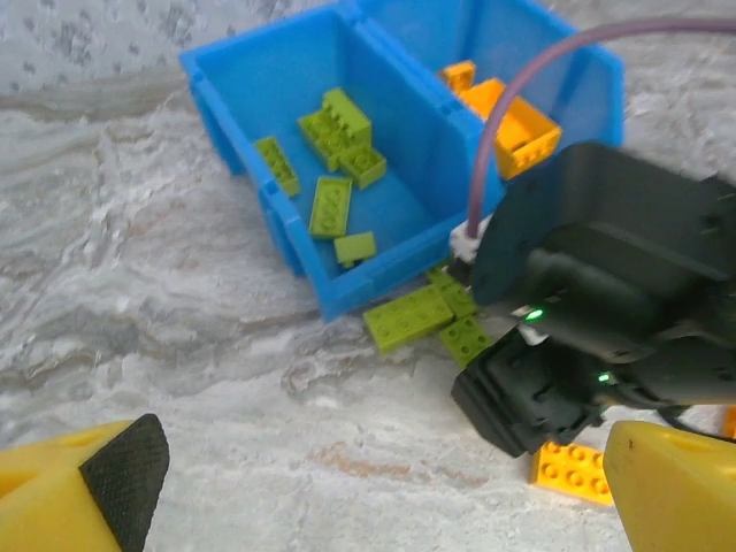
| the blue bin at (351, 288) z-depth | 13 inches |
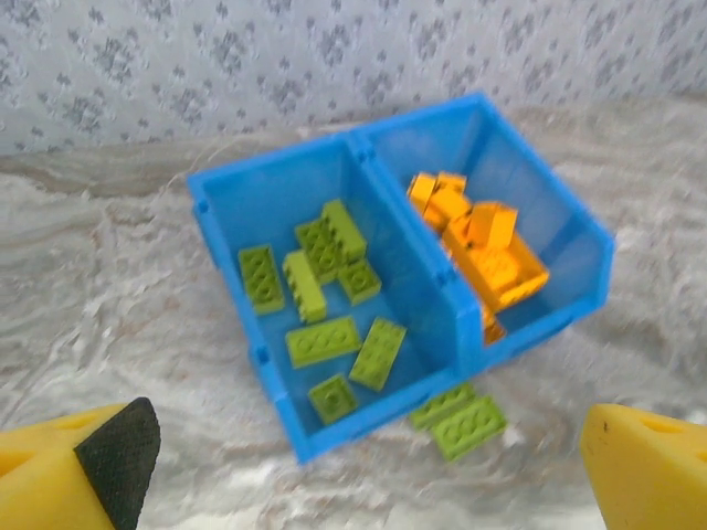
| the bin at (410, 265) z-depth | 14 inches |
